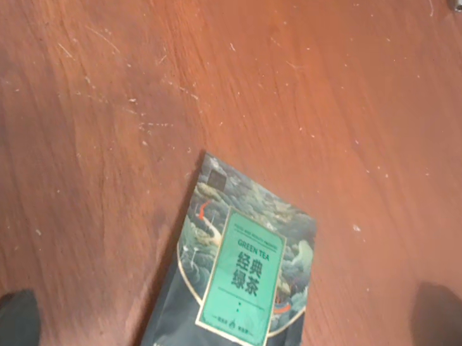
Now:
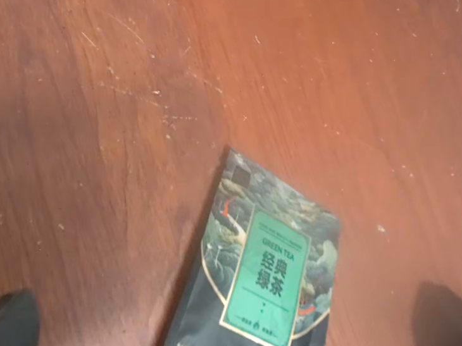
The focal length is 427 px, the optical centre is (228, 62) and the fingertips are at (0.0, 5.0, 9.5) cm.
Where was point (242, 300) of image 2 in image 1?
[218, 300]
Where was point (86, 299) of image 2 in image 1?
[63, 302]
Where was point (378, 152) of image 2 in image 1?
[353, 153]
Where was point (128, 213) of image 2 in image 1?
[105, 218]
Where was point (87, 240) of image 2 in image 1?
[64, 244]
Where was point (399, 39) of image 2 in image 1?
[374, 44]
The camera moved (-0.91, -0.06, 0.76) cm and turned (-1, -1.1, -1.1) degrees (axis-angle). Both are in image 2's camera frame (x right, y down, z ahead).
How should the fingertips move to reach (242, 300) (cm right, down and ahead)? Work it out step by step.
In image 1: (218, 300)
Lens distortion: small
With the camera's turn undone = (218, 300) rotated by (1, 1.1, 1.1) degrees = (222, 290)
Disparity in x = 222 − 242 = -20 px
Pixels from centre = 222 − 228 = -6 px
Depth = (focal length × move right − pixels from centre × move ahead) / disparity = (427 × (-0.91) − (-6) × 0.76) / (-20) = (-388.57 − (-4.56)) / (-20) = -384.01 / (-20) = 19.2 cm
Right of the camera ≈ 0.6 cm
Down from the camera ≈ 10.0 cm
From the fingertips = (right, down, depth) − fingertips = (0.6, 10.0, 19.2) − (0.0, 5.0, 9.5) = (0.6, 5.0, 9.7) cm
Would closing now pinch that exact spot? no
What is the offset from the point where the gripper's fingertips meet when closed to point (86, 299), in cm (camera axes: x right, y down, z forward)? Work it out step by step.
In image 1: (63, 302)
Lens distortion: small
With the camera's turn undone = (63, 302) rotated by (1, 1.1, 1.1) degrees = (69, 288)
Disparity in x = 69 − 86 = -17 px
Pixels from centre = 69 − 228 = -159 px
Depth = (focal length × move right − pixels from centre × move ahead) / disparity = (427 × (-0.91) − (-159) × 0.76) / (-17) = (-388.57 − (-120.84)) / (-17) = -267.73 / (-17) = 15.7 cm
Right of the camera ≈ -5.3 cm
Down from the camera ≈ 8.1 cm
From the fingertips = (right, down, depth) − fingertips = (-5.3, 8.1, 15.7) − (0.0, 5.0, 9.5) = (-5.3, 3.1, 6.2) cm
Would closing now pinch that exact spot? no
